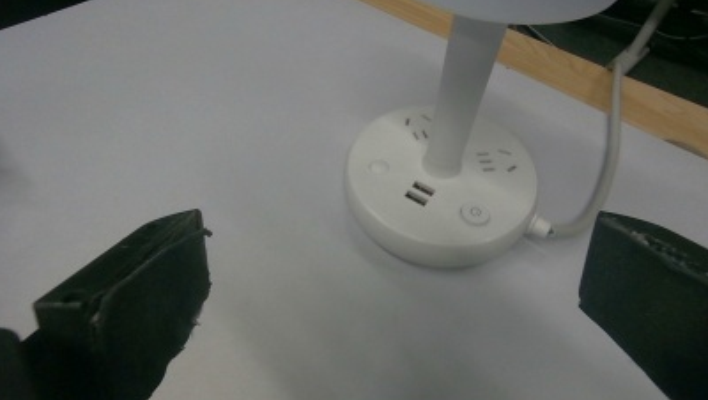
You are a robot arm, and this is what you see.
quick check: the point at <39, 15> or the point at <177, 84> closer to cam?
Looks like the point at <177, 84>.
Where along the depth axis is the point at <689, 131>, counting from the camera? (Unit: cm) Round it.
About 33 cm.
Tell which is farther away: the point at <66, 75> or the point at <434, 229>.
The point at <66, 75> lies farther out.
How far from the camera would you say the point at <165, 55> is? (Unit: cm) Round it.
Maybe 36 cm.
